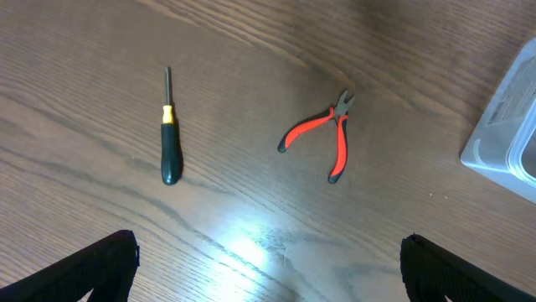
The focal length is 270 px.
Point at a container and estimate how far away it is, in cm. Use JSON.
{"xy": [499, 151], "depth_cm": 24.7}
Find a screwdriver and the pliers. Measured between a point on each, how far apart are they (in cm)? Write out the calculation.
Screwdriver: at (172, 154), depth ≈ 33.7 cm
Pliers: at (336, 112), depth ≈ 32.8 cm
Gap in the image plane ≈ 20.7 cm
Depth gap = 33.7 − 32.8 = 0.9 cm
Straight-line distance = √(gap in the image plane² + depth gap²) = √(20.7² + 0.9²) = 20.7 cm
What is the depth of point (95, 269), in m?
0.074
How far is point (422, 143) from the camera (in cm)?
32.2
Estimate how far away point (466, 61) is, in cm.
31.9
